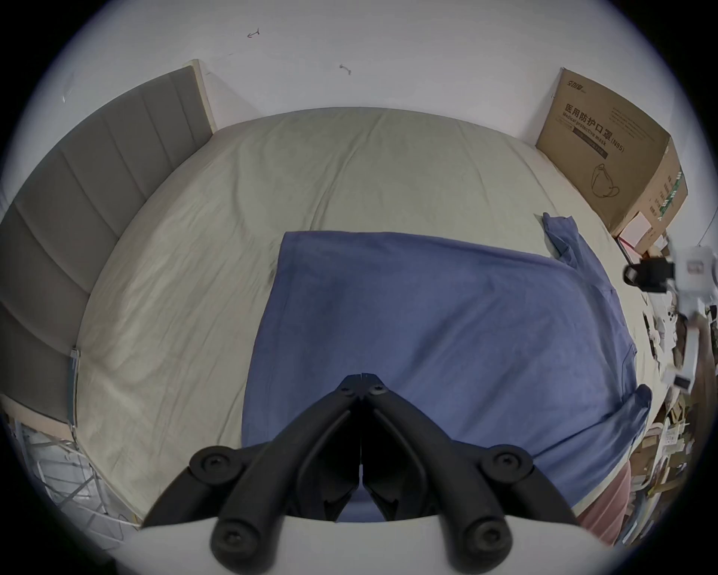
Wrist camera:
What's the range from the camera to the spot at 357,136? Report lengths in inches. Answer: about 17.2 inches
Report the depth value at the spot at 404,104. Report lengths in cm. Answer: about 61.7 centimeters
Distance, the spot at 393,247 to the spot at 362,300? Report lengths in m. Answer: about 0.083 meters
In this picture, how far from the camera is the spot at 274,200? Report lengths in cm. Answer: about 30.4 centimeters
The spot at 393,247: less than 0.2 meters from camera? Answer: nope
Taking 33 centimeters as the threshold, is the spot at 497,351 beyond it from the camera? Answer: nope
